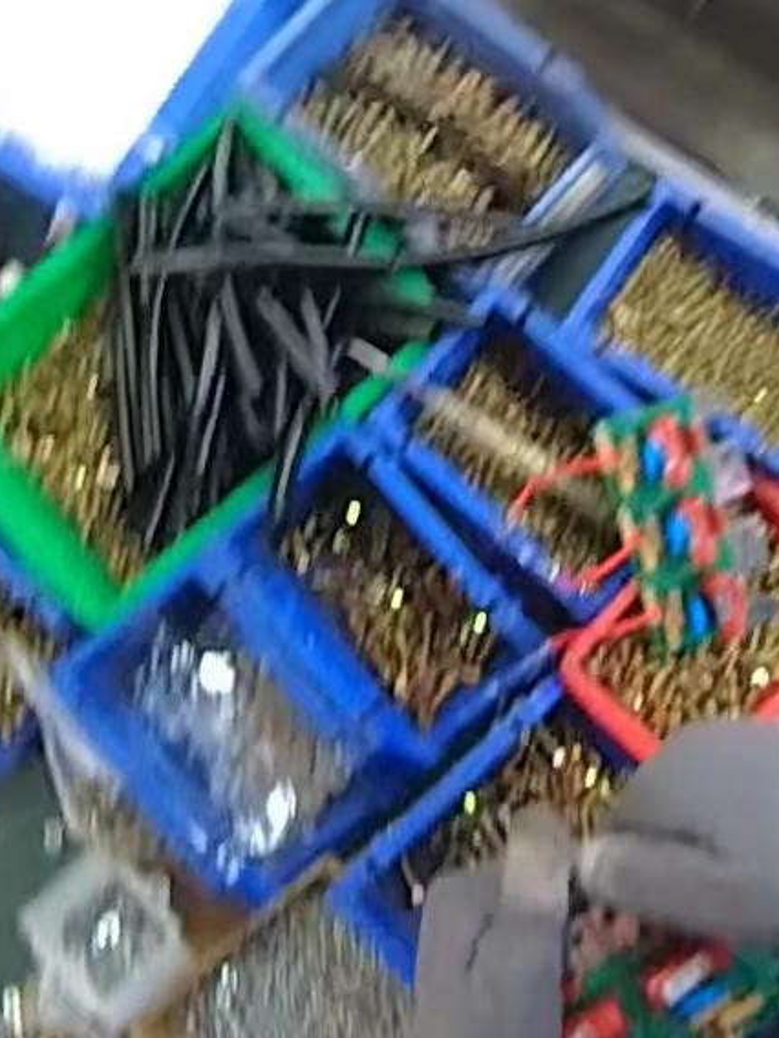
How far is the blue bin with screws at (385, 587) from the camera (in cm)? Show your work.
Endpoints: (293, 463), (483, 686)
Actual span ≈ 15.2 cm
Span in the image = √((483 − 293)² + (686 − 463)²) = 293 px
Focal length ≈ 1060 px
Depth = focal length × actual span ÷ span in the image = 1060 × 15.2 ÷ 293 = 55.0 cm
